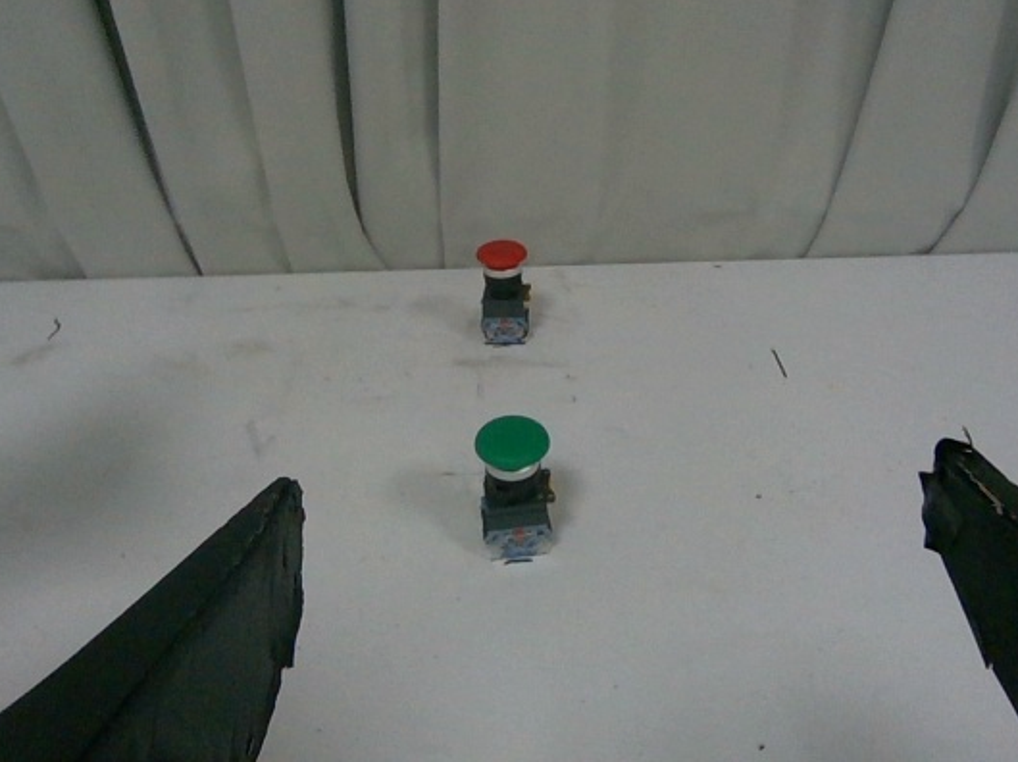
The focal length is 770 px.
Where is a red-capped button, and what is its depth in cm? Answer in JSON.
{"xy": [505, 253], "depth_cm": 58.4}
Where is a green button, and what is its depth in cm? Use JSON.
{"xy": [512, 443], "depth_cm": 39.3}
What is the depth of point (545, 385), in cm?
56.0
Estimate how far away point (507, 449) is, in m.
0.391
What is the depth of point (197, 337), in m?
0.633
